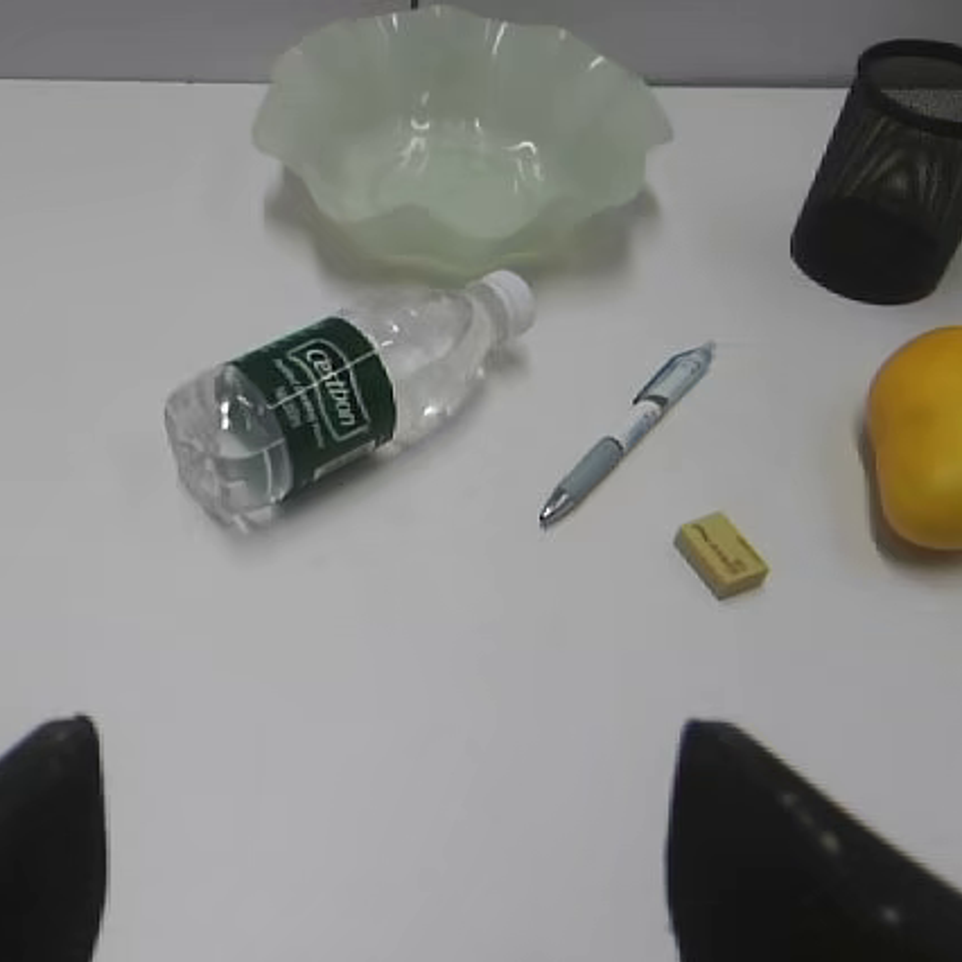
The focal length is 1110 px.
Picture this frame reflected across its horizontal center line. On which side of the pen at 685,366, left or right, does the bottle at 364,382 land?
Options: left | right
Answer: left
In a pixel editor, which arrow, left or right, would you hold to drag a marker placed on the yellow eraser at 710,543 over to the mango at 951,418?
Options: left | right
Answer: right
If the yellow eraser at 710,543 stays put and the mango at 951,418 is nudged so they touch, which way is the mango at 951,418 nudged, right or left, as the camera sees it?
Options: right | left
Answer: left
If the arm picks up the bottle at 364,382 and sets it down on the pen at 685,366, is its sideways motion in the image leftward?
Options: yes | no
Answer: no
